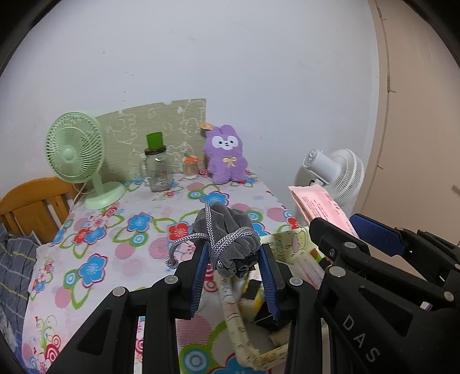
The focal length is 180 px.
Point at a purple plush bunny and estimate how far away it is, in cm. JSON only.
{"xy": [226, 155], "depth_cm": 57.4}
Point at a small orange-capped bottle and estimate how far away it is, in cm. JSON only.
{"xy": [191, 167], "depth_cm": 60.4}
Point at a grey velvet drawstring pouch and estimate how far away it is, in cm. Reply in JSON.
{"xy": [227, 230], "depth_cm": 12.8}
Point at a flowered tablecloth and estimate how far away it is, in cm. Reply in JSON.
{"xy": [115, 230], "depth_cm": 38.6}
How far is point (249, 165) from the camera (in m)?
0.760
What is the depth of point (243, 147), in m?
0.710
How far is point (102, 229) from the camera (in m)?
0.384
